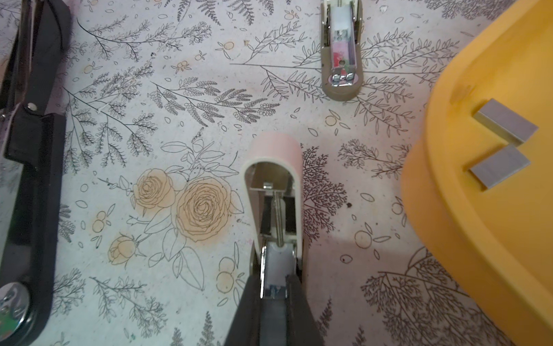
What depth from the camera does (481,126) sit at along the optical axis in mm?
135

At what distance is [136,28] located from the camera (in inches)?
8.35

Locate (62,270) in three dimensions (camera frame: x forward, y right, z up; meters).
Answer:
(0.153, -0.140, -0.059)

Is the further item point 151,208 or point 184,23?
point 184,23

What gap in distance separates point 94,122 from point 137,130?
0.144ft

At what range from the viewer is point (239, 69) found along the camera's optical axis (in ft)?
0.587

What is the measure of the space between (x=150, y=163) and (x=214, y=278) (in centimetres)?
8.9

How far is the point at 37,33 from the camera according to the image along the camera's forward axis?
191 millimetres

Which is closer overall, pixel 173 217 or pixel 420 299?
pixel 420 299

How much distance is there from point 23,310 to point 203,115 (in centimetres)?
15.3

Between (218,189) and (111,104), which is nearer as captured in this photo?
(218,189)

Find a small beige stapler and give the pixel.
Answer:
(340,48)

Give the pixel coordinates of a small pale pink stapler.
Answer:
(275,186)

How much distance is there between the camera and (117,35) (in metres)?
0.214

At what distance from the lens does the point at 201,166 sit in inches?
6.26

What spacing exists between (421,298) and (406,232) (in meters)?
0.029

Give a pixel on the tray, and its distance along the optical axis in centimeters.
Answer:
(482, 243), 6.5 centimeters

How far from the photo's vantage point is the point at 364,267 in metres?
0.127

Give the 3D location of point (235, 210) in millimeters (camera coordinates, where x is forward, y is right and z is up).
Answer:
(147, -26, -22)

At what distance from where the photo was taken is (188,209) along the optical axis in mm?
151
